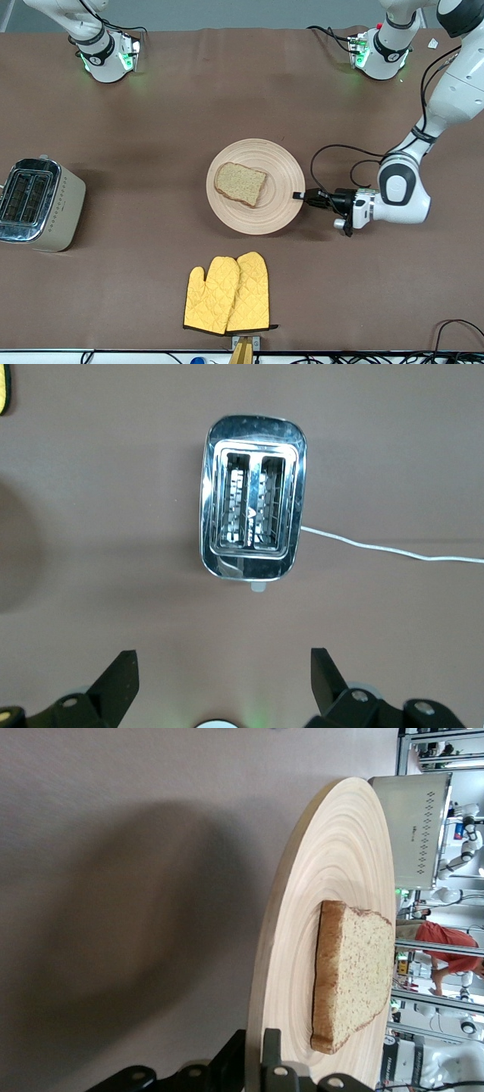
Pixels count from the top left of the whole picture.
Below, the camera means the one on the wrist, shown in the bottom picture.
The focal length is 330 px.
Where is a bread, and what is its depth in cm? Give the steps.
Pixel: (351, 974)
Edges: (348, 1038), (358, 908)
Apparent size = √((358 - 348)² + (1038 - 908)²) = 130 px
True size ≈ 9.8 cm
Depth = focal length · true size / apparent size = 330 · 9.8 / 130 = 24.9 cm
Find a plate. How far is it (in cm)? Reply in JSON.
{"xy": [339, 855], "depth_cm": 23.5}
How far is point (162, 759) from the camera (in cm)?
19.3
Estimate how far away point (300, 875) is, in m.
0.181
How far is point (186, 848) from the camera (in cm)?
22.2
